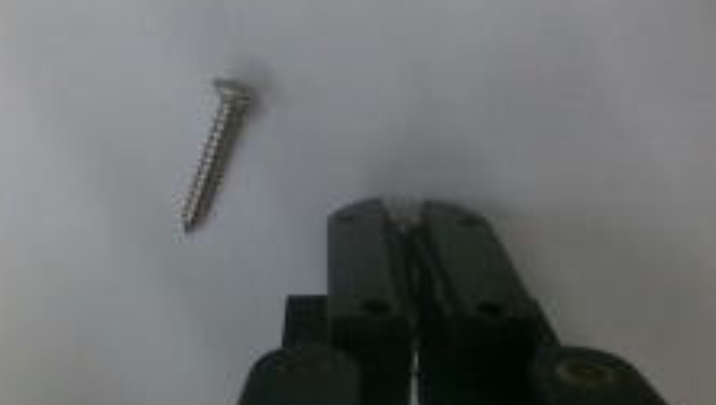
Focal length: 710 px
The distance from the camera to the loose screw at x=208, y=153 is 10.8 cm.
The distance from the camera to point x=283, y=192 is 11.0 cm.
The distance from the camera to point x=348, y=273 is 8.0 cm.
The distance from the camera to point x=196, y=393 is 11.9 cm.
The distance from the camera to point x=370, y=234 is 8.7 cm.
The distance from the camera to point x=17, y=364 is 11.9 cm.
